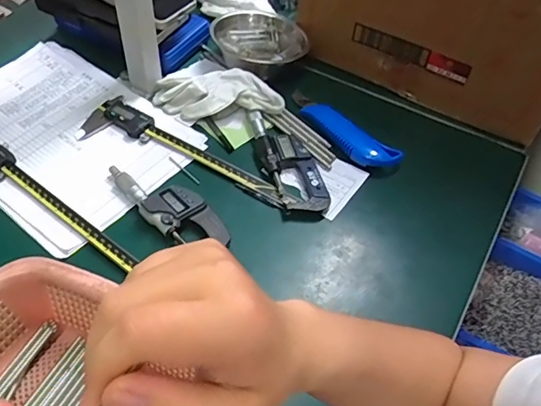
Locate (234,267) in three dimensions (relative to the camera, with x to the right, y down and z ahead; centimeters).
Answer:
(-1.5, 2.6, 19.8)

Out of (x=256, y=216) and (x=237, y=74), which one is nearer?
(x=256, y=216)

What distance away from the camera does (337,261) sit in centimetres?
48.7

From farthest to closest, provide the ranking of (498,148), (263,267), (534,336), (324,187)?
1. (534,336)
2. (498,148)
3. (324,187)
4. (263,267)

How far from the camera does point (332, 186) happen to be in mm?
537

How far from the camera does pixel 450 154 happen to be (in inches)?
24.54

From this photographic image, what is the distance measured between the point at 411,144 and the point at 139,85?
0.355 meters

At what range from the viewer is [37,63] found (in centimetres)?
62.3

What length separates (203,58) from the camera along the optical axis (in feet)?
2.166

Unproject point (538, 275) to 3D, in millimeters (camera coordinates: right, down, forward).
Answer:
(579, 159, 1101)

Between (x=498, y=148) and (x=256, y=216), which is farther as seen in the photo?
(x=498, y=148)

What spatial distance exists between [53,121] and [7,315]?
0.873 ft

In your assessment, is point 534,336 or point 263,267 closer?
point 263,267

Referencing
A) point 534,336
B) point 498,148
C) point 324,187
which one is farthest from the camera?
point 534,336

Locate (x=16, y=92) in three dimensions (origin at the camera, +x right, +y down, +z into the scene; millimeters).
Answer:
(-317, -138, 595)

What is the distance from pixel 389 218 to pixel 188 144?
23.7 cm

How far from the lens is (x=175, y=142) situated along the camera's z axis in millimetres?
559

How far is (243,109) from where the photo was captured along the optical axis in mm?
585

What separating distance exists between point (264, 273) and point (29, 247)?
0.766ft

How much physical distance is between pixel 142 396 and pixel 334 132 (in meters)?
0.443

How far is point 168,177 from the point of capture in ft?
1.750

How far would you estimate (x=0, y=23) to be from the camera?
26.91 inches

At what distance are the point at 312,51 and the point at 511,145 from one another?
0.898 ft
